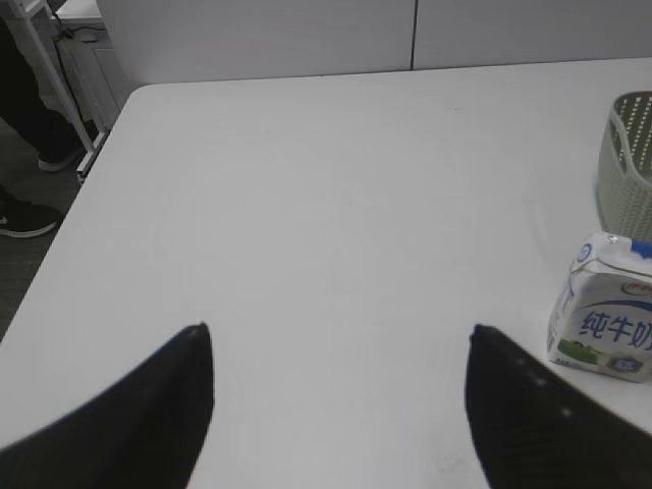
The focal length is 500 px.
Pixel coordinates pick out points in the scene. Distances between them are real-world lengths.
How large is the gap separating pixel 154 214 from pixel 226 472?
25.2cm

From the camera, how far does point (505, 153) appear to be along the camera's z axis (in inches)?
21.40

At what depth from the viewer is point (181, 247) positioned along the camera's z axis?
0.447 meters

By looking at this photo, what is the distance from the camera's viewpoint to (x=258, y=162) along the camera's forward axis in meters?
0.531

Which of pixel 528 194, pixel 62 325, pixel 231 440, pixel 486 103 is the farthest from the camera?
pixel 486 103

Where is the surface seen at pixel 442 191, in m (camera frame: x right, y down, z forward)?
(0.114, -0.039, 0.501)

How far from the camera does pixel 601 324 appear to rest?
332mm

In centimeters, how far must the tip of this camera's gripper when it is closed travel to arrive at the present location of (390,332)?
27.4

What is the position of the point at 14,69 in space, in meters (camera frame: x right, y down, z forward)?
(-0.839, -0.429, 1.346)

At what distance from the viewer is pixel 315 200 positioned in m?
0.492

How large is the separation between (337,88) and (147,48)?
0.242 meters

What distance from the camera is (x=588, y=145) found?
1.813ft

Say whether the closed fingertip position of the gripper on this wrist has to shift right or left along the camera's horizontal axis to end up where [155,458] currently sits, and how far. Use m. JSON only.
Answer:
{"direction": "left", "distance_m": 0.032}

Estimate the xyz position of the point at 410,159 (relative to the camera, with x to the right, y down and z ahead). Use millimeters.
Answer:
(87, -76, 536)

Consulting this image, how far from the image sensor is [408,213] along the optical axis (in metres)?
0.479

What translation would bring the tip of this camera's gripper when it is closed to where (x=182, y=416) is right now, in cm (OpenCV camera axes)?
(-3.1, 0.5, -2.0)

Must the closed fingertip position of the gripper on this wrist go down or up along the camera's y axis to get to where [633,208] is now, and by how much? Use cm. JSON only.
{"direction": "up", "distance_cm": 5.0}

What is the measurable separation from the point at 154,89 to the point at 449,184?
0.388m

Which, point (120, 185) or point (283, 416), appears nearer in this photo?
point (283, 416)

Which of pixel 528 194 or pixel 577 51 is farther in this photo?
pixel 577 51

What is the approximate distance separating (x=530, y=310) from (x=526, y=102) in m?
0.314

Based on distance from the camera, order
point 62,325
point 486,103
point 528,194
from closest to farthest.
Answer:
point 62,325 < point 528,194 < point 486,103

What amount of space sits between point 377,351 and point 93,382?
0.205 meters

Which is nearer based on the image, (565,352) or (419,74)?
(565,352)

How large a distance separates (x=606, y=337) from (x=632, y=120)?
0.221m

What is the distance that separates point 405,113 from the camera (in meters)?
0.596

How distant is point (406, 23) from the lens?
0.620 m
